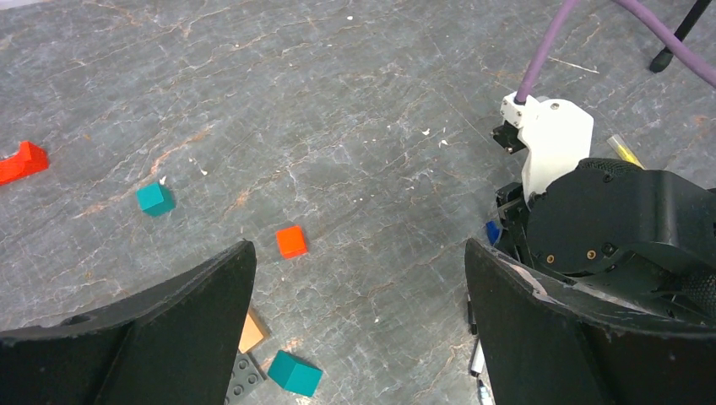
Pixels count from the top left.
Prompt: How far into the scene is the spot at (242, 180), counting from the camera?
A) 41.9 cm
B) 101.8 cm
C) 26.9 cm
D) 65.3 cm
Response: A

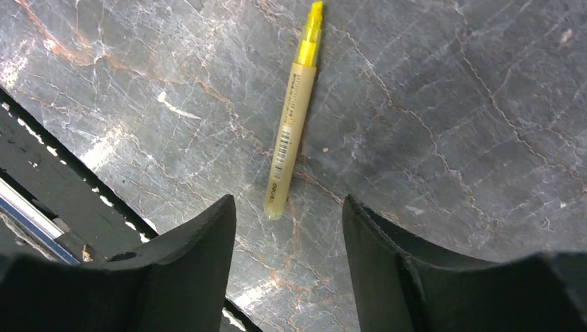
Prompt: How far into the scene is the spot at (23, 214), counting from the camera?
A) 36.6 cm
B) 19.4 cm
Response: B

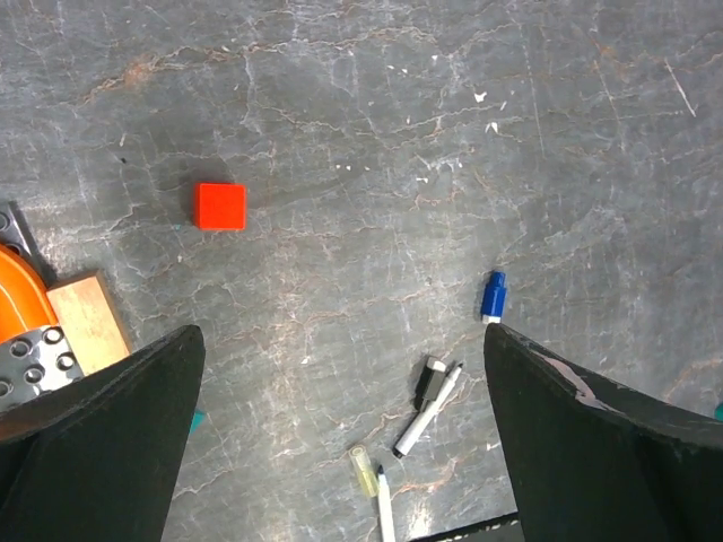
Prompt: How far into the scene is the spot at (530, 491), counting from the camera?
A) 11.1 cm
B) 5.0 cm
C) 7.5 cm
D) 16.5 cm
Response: A

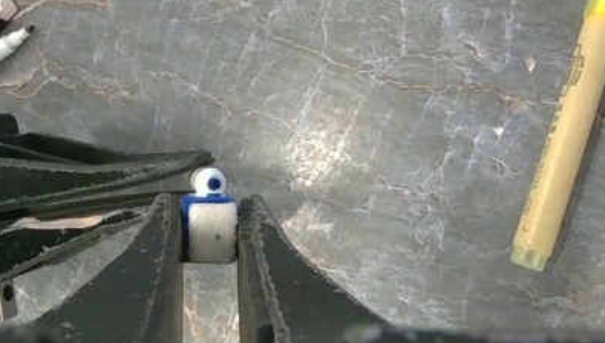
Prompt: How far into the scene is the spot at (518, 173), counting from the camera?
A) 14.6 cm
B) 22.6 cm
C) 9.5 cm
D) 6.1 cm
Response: B

